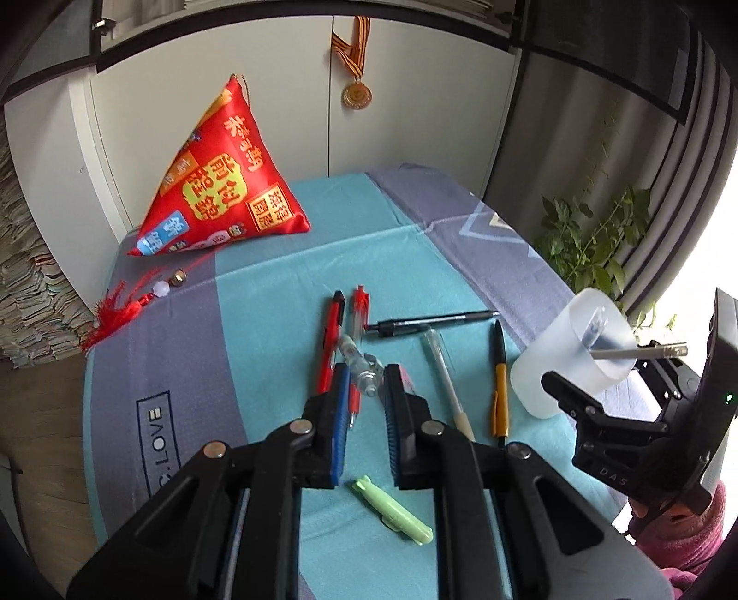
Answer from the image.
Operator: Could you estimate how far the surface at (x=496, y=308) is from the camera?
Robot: 278 millimeters
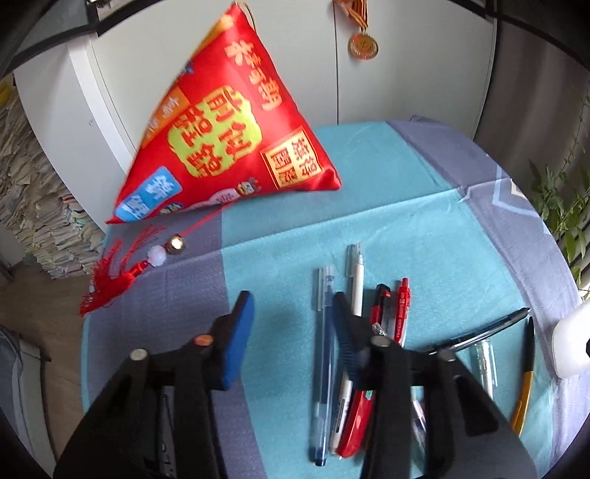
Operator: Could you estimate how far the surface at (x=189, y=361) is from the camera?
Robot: 63 millimeters
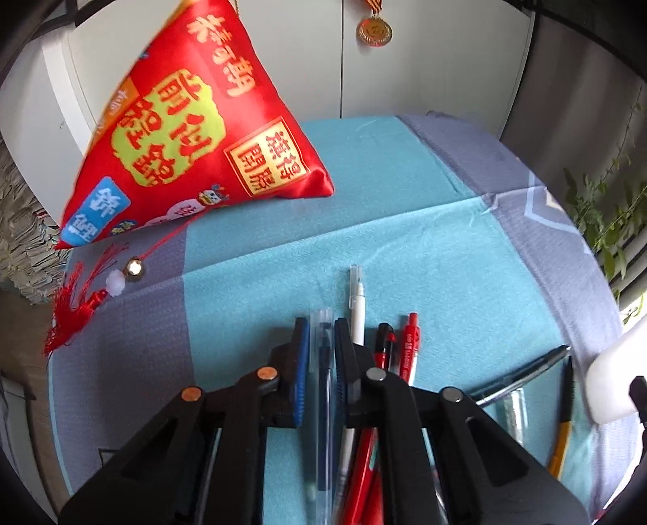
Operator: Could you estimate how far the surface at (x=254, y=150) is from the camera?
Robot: 133 millimeters
